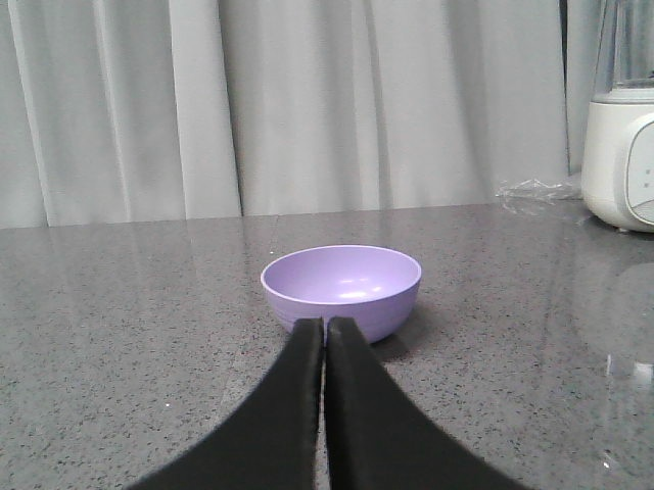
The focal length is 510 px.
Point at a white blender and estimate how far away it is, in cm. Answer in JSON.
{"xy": [618, 153], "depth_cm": 62.1}
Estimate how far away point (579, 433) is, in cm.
30.5
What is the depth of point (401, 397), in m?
0.09
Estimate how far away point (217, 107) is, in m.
0.80
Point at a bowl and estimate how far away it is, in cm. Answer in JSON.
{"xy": [366, 283], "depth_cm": 47.0}
